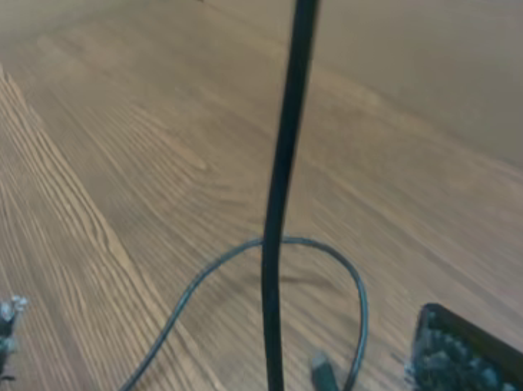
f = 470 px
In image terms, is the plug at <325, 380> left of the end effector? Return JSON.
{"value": false}

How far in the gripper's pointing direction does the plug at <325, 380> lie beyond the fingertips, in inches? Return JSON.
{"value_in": 6.0}

